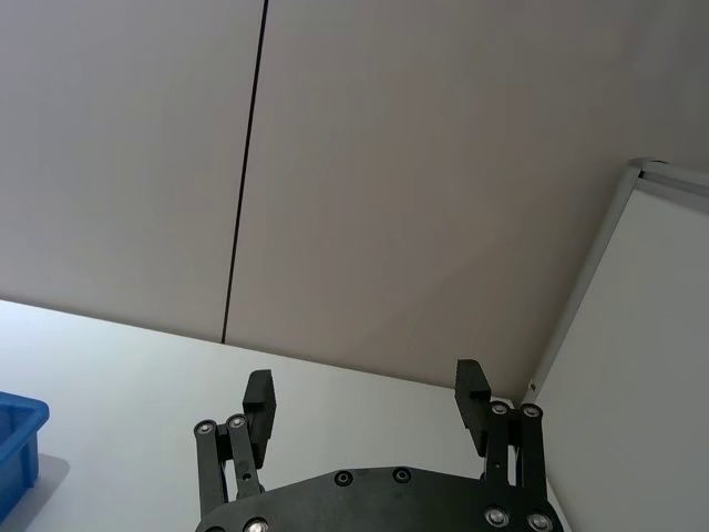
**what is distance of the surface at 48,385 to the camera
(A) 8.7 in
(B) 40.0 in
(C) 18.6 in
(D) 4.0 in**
(C) 18.6 in

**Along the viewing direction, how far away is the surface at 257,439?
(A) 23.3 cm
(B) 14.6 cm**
(B) 14.6 cm

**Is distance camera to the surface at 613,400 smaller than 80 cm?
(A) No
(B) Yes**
(B) Yes

